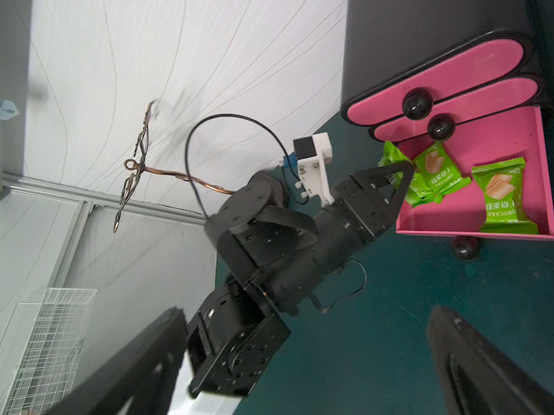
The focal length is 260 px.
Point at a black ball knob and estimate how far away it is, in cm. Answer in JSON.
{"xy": [418, 101], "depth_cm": 26.8}
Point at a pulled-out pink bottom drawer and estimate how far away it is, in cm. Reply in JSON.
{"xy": [503, 136], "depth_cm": 33.3}
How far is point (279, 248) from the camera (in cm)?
23.4
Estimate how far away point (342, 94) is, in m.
0.323
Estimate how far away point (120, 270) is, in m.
0.739
